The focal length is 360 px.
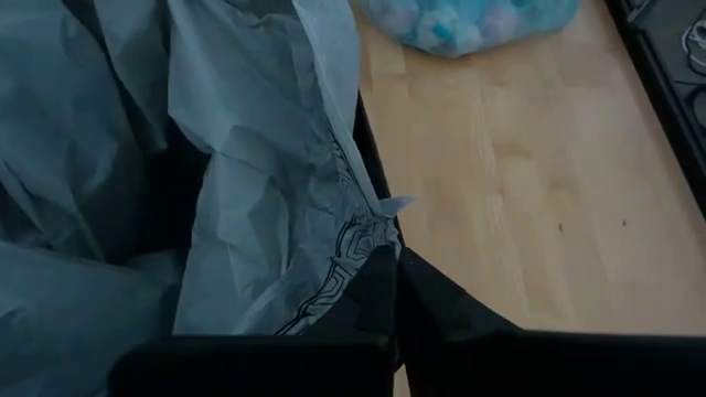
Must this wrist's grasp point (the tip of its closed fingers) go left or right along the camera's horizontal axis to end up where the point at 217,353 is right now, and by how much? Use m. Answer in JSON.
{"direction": "left", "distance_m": 0.025}

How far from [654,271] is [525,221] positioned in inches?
6.08

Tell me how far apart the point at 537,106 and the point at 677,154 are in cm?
18.9

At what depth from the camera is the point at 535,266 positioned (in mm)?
388

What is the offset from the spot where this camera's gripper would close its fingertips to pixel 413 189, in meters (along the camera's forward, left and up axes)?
(0.300, -0.052, 0.031)

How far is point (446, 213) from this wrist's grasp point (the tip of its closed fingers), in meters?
0.31

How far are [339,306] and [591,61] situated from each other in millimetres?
605

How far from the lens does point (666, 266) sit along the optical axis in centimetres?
40.2

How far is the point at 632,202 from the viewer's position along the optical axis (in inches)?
16.90

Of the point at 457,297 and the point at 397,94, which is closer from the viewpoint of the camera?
the point at 457,297

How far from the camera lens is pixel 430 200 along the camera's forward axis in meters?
0.41

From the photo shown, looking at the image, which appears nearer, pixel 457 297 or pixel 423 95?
pixel 457 297

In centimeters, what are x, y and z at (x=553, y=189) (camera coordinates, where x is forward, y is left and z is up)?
(42.5, -23.2, 1.3)

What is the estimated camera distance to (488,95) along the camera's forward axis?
47.0 centimetres

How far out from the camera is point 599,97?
0.49m

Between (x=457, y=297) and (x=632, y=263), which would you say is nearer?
(x=457, y=297)

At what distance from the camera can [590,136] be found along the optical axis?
1.515ft

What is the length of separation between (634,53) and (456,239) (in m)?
0.41

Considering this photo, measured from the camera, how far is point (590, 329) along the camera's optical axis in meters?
0.37

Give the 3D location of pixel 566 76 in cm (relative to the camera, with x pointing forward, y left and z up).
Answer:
(49.9, -29.2, 17.3)

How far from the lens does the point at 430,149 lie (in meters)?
0.43

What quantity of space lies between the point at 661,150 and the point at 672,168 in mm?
26

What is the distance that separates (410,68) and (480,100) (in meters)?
0.10

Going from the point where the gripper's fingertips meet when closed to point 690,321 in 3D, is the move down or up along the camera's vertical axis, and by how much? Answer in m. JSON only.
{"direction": "down", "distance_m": 0.111}

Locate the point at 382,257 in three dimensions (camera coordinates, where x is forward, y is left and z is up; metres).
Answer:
(0.094, -0.006, -0.015)
